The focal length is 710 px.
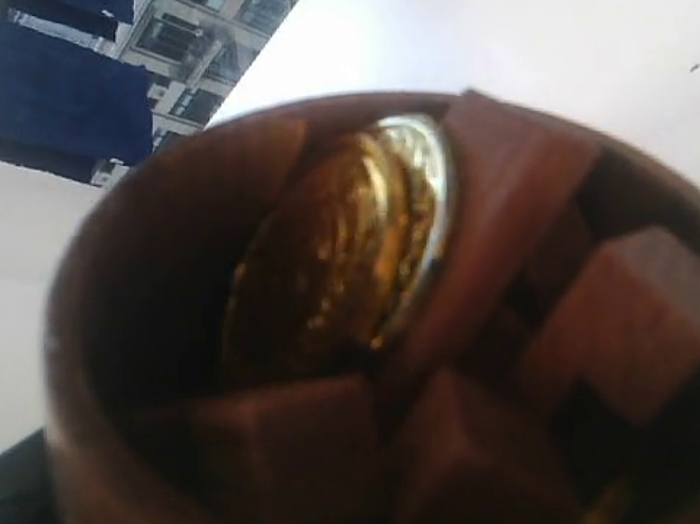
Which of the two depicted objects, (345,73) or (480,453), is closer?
(480,453)

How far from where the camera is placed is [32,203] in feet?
2.073

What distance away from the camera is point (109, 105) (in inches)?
45.65

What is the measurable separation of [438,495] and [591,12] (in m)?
0.315

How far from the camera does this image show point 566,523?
70 mm

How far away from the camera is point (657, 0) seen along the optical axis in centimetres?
30.3

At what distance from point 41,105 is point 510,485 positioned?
3.765ft

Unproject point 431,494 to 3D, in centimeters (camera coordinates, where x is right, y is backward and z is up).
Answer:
(0.8, -7.0, -2.2)

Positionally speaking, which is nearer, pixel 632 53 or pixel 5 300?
pixel 632 53

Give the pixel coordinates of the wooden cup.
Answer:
(96,368)

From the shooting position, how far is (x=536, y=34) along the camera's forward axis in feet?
1.156

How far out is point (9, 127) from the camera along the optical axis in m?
1.035

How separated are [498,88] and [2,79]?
94.1cm

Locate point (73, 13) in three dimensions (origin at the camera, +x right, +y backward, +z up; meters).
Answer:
(-0.514, -1.338, 0.463)

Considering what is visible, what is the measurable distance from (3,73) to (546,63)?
38.51 inches

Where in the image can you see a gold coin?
[336,251]

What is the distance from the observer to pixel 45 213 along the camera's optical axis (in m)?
0.635

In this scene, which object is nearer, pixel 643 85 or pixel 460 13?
pixel 643 85

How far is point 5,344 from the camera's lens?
1.858ft
